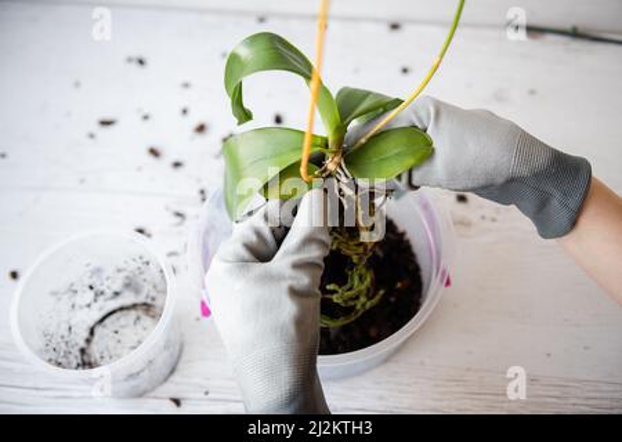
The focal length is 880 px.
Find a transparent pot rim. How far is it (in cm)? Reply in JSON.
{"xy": [398, 334], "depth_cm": 77.8}
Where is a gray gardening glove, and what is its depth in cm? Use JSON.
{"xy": [496, 163], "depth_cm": 72.7}
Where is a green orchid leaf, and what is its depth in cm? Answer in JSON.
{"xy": [272, 60], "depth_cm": 65.5}
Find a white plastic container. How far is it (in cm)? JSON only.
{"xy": [407, 220], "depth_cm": 88.4}
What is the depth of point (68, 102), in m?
0.97
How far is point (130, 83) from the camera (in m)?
0.98
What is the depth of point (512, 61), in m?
1.00
